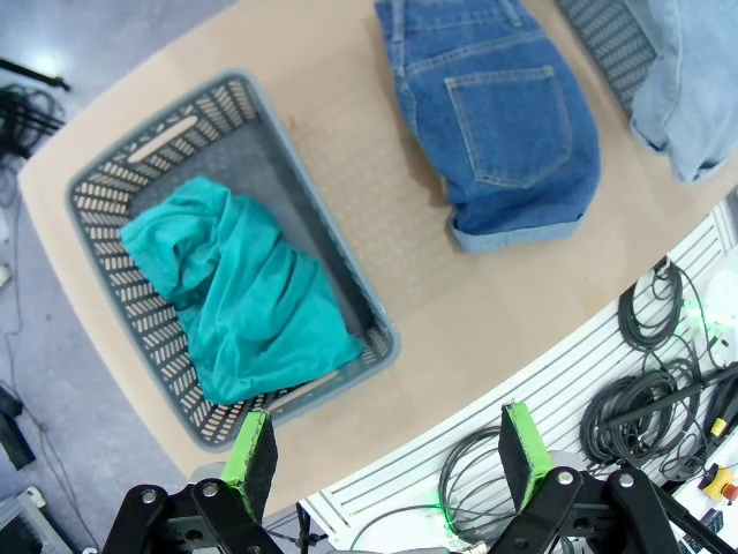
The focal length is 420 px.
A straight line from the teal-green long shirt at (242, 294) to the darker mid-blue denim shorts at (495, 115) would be 308 mm long.
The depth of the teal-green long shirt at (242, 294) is 389 mm.
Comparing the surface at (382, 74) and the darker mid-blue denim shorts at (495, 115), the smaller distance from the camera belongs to the darker mid-blue denim shorts at (495, 115).
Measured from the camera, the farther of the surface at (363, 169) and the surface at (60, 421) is the surface at (60, 421).
